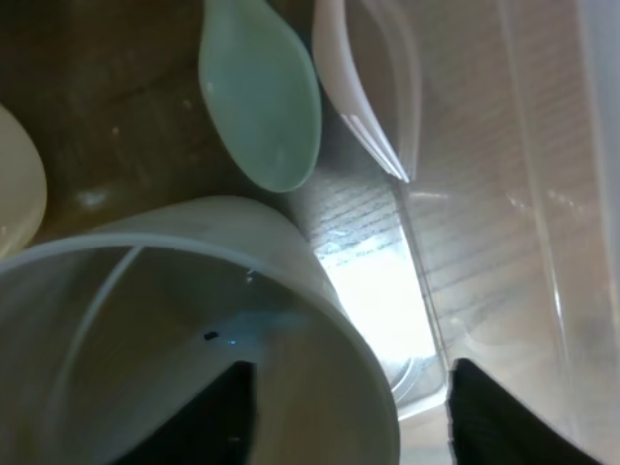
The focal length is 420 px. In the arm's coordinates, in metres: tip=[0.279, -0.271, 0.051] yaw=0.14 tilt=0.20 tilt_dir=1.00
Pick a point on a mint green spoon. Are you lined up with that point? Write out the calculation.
Mint green spoon: at (257, 79)
Going straight down, the gripper lands at: (318, 277)
Offset right in the picture: about -0.018 m
Offset up in the picture: about 0.067 m
Picture right, in the arm's axes = (cos(yaw), sin(yaw)) = (cos(0.14), sin(0.14)) = (0.990, 0.140)
Picture up, in the arm's axes = (-sin(yaw), cos(yaw)) = (-0.140, 0.990)
Move = offset right * picture right + offset up * picture up = -0.018 * (0.990, 0.140) + 0.067 * (-0.140, 0.990) = (-0.027, 0.064) m
Target = tip + move = (0.279, -0.271) + (-0.027, 0.064) = (0.252, -0.207) m
Length of the move = sqrt((-0.027)^2 + 0.064^2) = 0.069 m
Lined up (within 0.02 m)? 0.069 >= 0.02, so no
